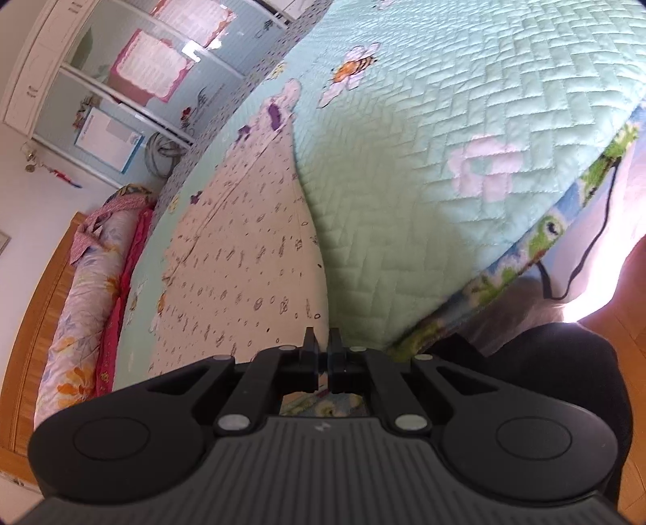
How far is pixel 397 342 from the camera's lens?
16.3 cm

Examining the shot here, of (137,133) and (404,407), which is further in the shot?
(137,133)

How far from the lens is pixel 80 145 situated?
6.098 ft

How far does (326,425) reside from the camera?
0.060m

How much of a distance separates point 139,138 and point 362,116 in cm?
258.1

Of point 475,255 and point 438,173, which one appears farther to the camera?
point 438,173

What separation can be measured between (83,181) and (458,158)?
2.861 metres

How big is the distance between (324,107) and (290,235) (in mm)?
208

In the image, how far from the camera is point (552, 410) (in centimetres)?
5.1

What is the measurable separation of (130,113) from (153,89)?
11.11 inches

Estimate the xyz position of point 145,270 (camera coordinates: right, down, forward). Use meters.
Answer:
(-0.595, 0.020, 0.874)

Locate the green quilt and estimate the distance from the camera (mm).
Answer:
[424, 141], 201 mm

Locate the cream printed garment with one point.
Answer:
(242, 259)

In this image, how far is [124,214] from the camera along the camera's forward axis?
1.331 metres

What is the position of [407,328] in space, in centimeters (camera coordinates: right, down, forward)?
(4.4, 3.5, 15.7)

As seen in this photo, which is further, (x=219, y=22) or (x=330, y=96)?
(x=219, y=22)

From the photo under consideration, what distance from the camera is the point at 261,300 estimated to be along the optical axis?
0.237 meters

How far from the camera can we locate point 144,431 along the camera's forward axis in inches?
1.89

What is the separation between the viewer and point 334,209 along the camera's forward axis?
0.811 ft
